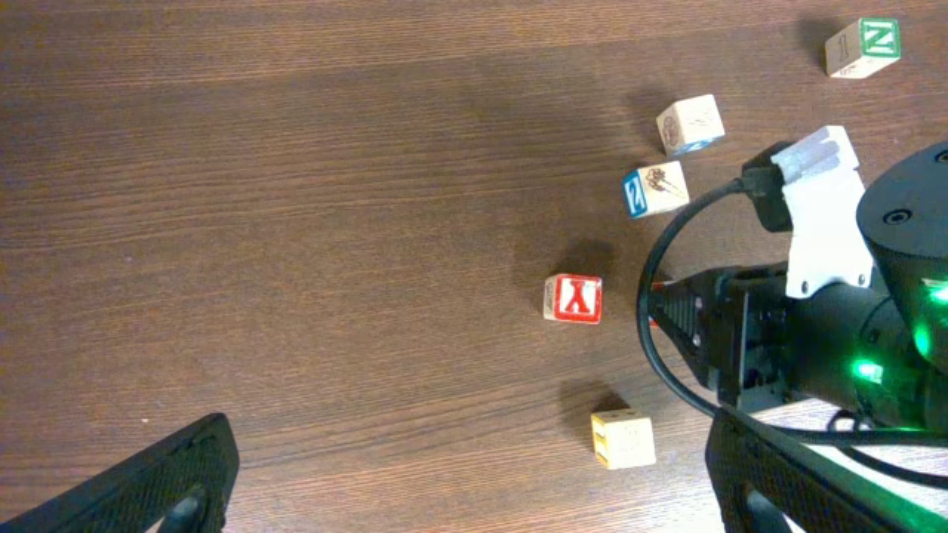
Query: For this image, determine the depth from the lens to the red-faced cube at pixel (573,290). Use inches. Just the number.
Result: 12.3
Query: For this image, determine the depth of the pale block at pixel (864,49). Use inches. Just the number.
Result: 13.6
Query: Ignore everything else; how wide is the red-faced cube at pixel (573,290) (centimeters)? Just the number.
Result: 3.5
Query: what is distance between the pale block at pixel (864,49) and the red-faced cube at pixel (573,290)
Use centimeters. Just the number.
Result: 28.1
